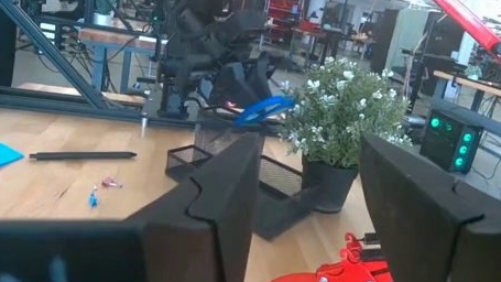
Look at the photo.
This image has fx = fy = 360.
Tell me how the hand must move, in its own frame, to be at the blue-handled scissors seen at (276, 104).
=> 0.3 inches left, then 5.0 inches down, then 14.2 inches forward
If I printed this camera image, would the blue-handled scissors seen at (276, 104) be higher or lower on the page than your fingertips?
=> higher
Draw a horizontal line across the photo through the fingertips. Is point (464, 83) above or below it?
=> above
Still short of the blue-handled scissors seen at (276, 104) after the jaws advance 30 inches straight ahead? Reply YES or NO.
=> NO
